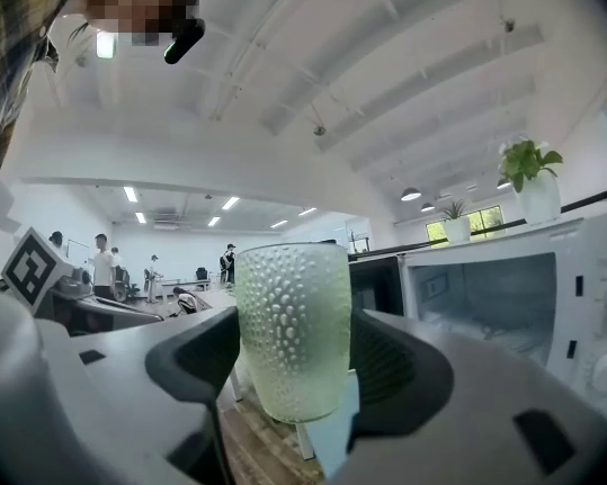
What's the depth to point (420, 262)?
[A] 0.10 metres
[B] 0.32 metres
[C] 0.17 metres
[B] 0.32 metres
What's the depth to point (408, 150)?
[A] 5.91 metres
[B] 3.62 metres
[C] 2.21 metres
[B] 3.62 metres
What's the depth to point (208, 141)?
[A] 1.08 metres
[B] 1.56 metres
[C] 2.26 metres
[C] 2.26 metres
